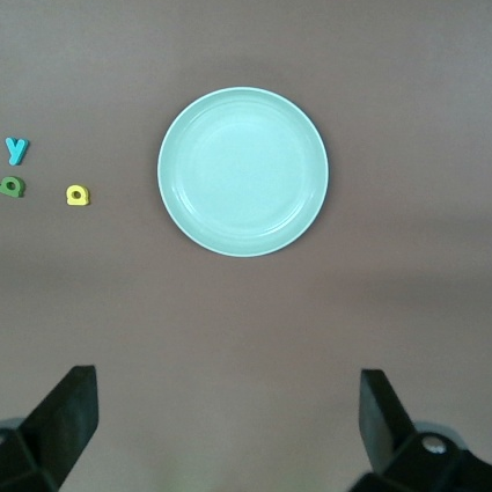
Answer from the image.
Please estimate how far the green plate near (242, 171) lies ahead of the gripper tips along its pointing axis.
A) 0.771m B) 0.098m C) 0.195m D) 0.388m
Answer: D
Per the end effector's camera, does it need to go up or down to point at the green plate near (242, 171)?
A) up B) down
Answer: A
